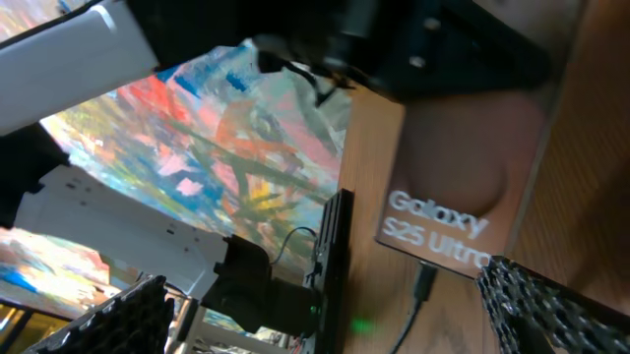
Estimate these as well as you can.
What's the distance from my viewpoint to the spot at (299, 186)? Somewhere near 46.6 inches.
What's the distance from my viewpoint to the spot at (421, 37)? Somewhere near 6.9 inches.
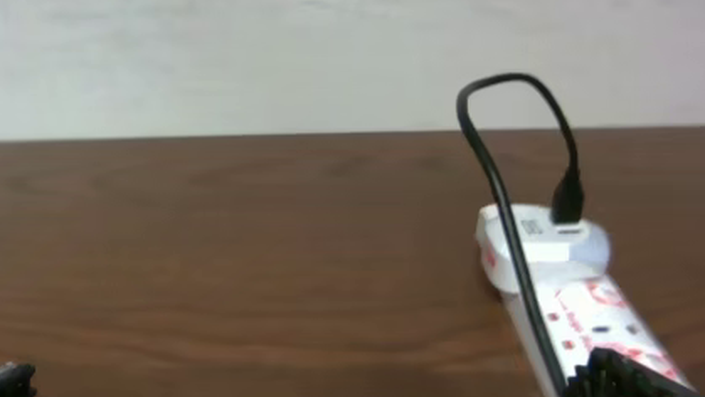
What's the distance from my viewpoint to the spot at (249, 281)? Somewhere near 15.0 inches.
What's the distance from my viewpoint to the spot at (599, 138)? Somewhere near 23.6 inches.
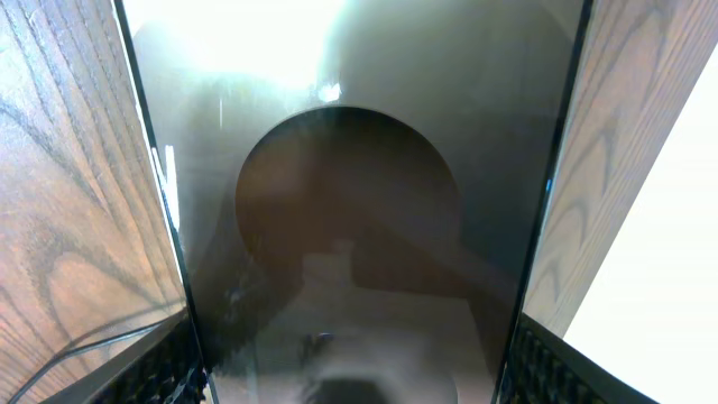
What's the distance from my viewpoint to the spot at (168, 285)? Somewhere near 11.4 inches.
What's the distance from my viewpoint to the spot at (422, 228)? Somewhere near 3.0 inches.
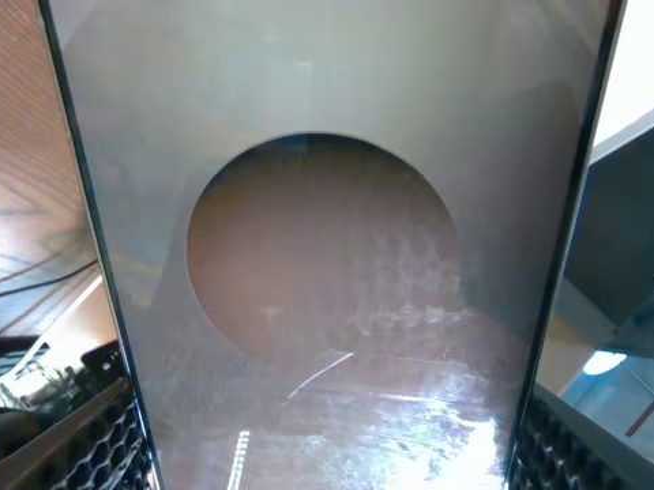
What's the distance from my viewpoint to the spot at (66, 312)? Somewhere near 27.0 inches.
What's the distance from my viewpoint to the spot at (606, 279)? Somewhere near 33.7 inches.
